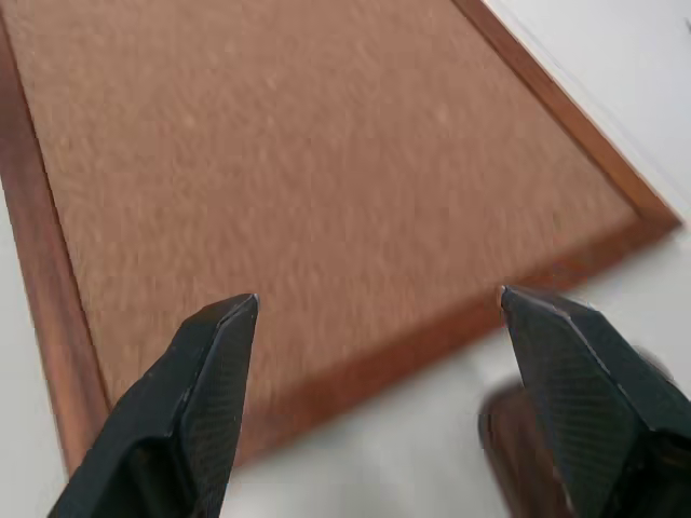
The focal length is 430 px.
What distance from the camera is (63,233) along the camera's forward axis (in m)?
0.183

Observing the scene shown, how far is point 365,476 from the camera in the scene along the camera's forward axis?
6.23 inches

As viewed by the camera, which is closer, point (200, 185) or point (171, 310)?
point (171, 310)

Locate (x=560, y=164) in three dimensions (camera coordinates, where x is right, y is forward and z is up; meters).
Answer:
(0.120, 0.229, 0.052)

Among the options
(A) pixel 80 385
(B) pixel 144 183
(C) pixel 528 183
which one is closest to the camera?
(A) pixel 80 385

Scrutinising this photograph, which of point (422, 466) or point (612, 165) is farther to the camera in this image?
point (612, 165)

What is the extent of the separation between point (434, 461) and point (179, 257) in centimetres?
13.3

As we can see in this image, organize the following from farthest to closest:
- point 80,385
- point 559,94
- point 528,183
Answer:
point 559,94 → point 528,183 → point 80,385

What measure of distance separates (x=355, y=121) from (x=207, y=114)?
7.7 centimetres

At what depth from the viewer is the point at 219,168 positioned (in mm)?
205

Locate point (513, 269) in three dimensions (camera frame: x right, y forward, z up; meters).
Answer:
(0.080, 0.196, -0.004)

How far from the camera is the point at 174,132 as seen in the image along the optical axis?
21.2cm

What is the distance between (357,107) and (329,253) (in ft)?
0.298

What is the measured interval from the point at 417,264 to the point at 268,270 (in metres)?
0.066

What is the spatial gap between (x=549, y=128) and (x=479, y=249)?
9.7cm

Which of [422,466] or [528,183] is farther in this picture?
[528,183]

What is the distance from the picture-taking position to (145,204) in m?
0.193

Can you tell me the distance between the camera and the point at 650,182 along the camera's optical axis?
24.3cm

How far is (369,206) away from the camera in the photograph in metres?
0.204

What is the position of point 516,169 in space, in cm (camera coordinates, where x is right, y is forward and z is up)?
(9.4, 22.4, 4.8)

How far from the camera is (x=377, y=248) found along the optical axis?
0.194 metres

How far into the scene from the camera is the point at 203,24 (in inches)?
9.80

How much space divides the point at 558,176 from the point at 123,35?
0.254 metres
